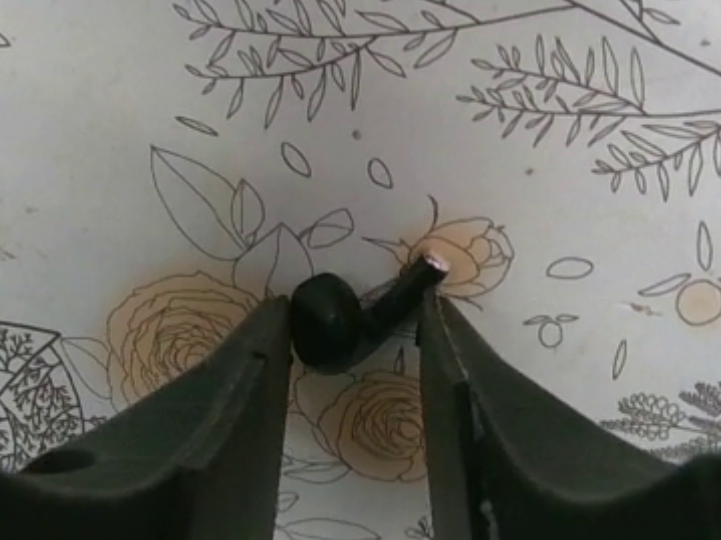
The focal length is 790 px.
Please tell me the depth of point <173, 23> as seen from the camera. 135 mm.
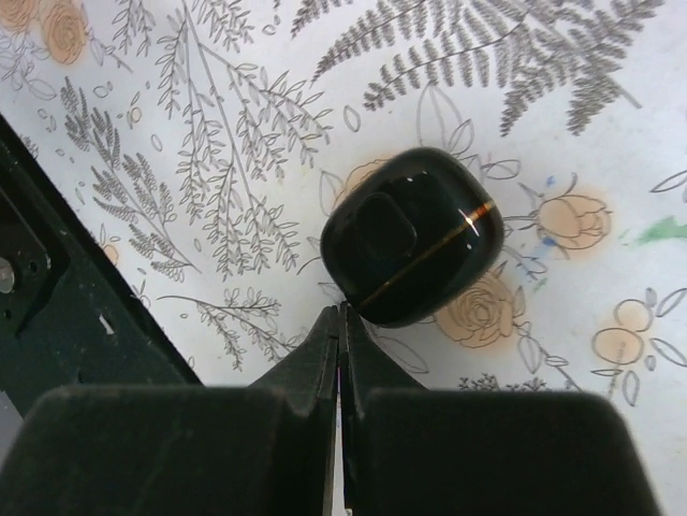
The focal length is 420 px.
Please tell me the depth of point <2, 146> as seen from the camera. 225 mm.
